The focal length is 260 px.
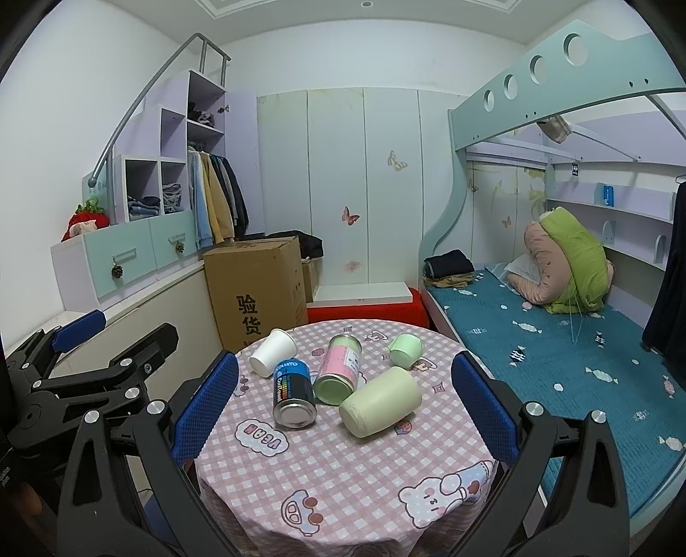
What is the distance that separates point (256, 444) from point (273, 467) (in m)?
0.05

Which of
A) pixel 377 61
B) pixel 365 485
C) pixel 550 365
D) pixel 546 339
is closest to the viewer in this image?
pixel 365 485

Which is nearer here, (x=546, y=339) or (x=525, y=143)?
(x=546, y=339)

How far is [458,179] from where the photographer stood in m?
1.67

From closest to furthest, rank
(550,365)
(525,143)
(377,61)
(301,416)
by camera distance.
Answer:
(301,416), (550,365), (525,143), (377,61)

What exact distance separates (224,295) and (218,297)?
0.04 meters

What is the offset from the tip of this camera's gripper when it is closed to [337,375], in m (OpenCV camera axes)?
(-0.009, 0.115, 0.266)

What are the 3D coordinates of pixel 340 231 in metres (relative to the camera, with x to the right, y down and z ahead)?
(-0.013, -0.336, 1.855)

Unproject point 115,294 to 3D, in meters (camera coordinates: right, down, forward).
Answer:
(-0.858, 0.059, 0.727)

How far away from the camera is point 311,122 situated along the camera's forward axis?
162.7 cm

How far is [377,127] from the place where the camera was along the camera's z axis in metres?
1.62

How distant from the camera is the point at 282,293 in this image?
4.044 feet

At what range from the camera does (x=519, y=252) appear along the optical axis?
179.6cm

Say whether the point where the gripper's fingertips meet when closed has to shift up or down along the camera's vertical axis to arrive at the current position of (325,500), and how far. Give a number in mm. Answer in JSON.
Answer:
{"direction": "down", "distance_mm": 232}

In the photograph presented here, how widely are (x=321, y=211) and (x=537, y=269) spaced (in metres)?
1.49

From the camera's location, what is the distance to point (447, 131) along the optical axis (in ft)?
5.22

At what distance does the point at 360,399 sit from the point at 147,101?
1.97 metres

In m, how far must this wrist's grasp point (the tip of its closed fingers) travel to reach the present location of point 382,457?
0.27

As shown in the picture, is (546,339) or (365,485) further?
(546,339)

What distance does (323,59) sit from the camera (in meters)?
1.47

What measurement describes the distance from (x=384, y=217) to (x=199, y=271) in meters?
1.25

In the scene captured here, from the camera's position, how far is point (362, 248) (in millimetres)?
1885

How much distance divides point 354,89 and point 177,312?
1.79m

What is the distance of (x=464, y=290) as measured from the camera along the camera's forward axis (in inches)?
61.37

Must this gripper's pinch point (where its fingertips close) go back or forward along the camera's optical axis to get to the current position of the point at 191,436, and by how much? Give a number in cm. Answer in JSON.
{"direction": "back", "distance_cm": 6.5}

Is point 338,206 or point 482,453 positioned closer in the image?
point 482,453

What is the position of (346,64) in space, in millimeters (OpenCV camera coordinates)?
(34, -1582, 1481)
